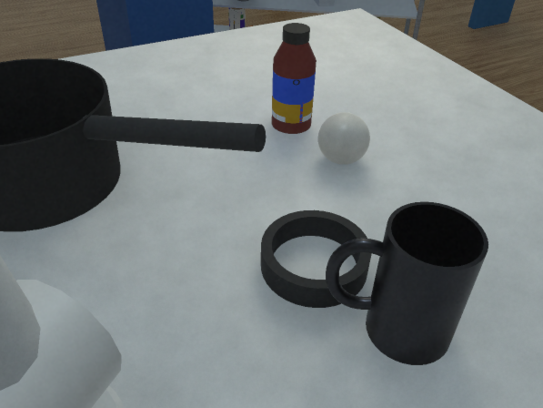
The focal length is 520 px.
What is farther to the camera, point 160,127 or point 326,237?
point 326,237

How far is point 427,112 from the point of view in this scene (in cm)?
67.4

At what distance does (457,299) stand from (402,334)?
50 mm

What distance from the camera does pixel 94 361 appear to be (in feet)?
0.867

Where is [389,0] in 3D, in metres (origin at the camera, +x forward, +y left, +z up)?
(2.083, -0.476, 0.818)

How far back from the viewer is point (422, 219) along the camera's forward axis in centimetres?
37.8

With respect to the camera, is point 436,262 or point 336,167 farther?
point 336,167

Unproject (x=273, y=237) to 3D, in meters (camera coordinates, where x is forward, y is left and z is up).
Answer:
(0.454, -0.002, -0.029)

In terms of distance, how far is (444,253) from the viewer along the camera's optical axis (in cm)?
38.9

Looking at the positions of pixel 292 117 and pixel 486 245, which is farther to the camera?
pixel 292 117

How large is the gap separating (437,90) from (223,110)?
0.299 metres

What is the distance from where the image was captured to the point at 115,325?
1.340ft

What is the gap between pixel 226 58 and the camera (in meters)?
0.783

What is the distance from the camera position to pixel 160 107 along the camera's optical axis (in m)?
0.667

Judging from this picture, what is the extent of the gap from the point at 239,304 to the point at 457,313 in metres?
0.169

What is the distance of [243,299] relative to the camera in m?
0.431

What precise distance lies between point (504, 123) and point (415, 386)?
41.4 cm

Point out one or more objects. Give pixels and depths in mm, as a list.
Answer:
- ball (344,137): 541 mm
- mug (412,287): 339 mm
- pot (74,153): 466 mm
